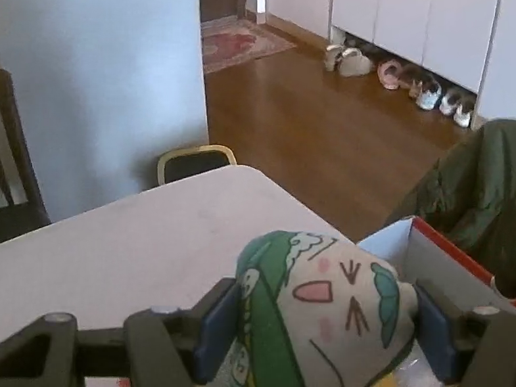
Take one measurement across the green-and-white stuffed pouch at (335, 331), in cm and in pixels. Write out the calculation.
Actual size ≈ 4.8 cm
Edge pixels: (241, 325), (413, 337)
Size in the image = √((413 - 241)² + (337 - 325)²) = 172 px
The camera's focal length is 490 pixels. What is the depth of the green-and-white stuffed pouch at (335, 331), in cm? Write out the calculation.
Depth = focal length × actual size / size in the image = 490 × 4.8 / 172 = 13.7 cm
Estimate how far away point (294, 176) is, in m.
1.904
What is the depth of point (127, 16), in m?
1.127
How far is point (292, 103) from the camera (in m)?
2.347
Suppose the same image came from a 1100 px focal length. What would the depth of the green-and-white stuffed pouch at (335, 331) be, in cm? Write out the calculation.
Depth = focal length × actual size / size in the image = 1100 × 4.8 / 172 = 30.7 cm
